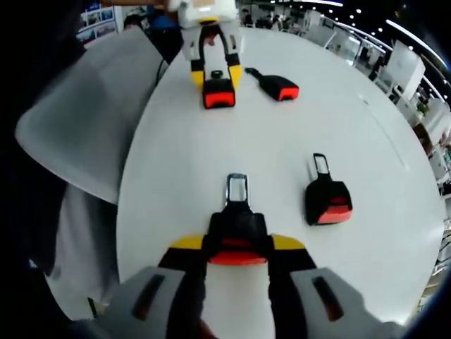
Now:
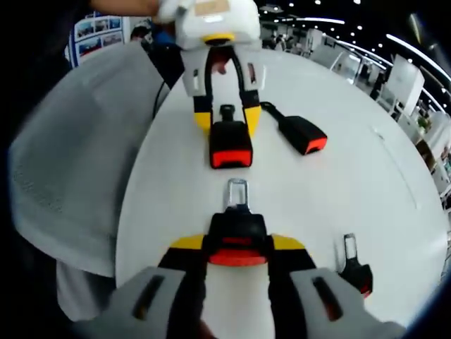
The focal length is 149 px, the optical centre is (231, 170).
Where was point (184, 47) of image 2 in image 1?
[185, 27]
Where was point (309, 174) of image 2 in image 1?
[284, 114]
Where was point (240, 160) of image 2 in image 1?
[226, 100]
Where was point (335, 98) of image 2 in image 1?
[320, 68]
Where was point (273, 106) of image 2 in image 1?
[256, 71]
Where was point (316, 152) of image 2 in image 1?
[290, 100]
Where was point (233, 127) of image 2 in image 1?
[221, 81]
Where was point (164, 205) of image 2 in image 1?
[167, 137]
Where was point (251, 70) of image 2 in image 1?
[232, 40]
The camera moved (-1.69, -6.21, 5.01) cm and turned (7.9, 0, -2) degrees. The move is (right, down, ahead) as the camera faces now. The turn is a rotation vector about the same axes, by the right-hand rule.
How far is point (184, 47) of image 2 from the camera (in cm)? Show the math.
In image 1: (185, 27)
Lens distortion: too large to triangulate
Depth by eye ≈ 10.6 cm
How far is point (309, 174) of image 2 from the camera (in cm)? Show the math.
In image 1: (284, 114)
Lens distortion: too large to triangulate
Depth by eye ≈ 18.1 cm
